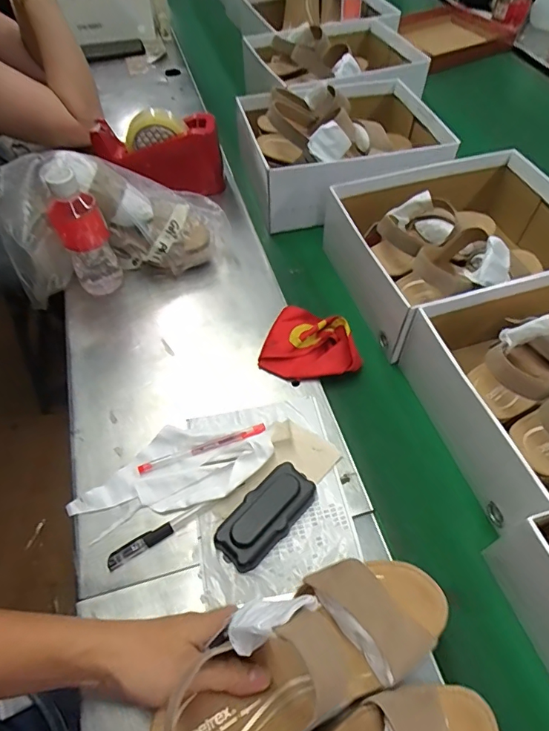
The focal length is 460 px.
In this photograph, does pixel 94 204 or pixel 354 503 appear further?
pixel 94 204

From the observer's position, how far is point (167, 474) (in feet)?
1.60

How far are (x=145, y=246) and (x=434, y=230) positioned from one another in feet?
1.33

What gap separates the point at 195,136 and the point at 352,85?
0.971 feet

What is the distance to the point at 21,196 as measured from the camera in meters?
0.57

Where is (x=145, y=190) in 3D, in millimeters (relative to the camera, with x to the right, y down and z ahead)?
(-182, -247, 651)

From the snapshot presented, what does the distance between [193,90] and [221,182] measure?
1.200ft

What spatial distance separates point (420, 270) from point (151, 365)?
0.34 meters

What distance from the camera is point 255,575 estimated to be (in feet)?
1.43

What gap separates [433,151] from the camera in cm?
68.0

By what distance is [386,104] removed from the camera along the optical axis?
838 mm

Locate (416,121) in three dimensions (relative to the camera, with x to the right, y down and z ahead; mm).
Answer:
(243, -417, 786)

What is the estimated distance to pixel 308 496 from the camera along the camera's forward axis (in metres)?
0.46

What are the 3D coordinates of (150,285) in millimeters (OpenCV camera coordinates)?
(-180, -115, 665)

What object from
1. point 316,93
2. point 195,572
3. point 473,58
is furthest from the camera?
point 473,58

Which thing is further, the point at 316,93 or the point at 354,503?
the point at 316,93

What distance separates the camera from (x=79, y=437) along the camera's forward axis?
0.52m

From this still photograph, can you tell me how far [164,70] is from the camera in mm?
1091

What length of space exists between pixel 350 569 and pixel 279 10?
1.30 metres

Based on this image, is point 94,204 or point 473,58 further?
point 473,58

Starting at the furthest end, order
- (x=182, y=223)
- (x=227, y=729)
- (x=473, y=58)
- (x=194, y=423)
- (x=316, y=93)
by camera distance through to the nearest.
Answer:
1. (x=473, y=58)
2. (x=316, y=93)
3. (x=182, y=223)
4. (x=194, y=423)
5. (x=227, y=729)

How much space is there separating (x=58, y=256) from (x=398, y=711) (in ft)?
2.04

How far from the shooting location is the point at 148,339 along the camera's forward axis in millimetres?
595
